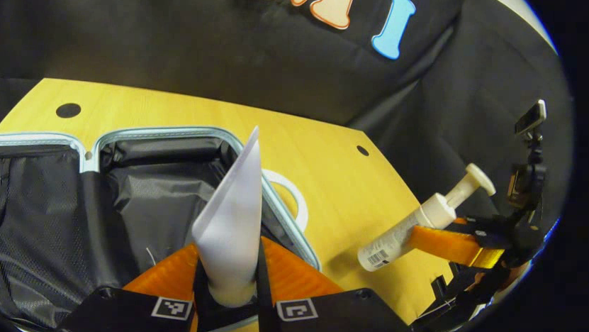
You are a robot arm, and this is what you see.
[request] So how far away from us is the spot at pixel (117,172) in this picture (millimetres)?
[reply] 246 mm
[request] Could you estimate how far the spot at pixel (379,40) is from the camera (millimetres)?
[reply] 596 mm
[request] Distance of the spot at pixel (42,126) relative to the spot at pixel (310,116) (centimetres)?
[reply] 76 cm
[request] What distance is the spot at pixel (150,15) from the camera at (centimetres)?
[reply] 28 cm
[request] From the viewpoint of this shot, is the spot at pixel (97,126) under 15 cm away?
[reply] Nope
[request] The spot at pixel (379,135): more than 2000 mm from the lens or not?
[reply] Nope
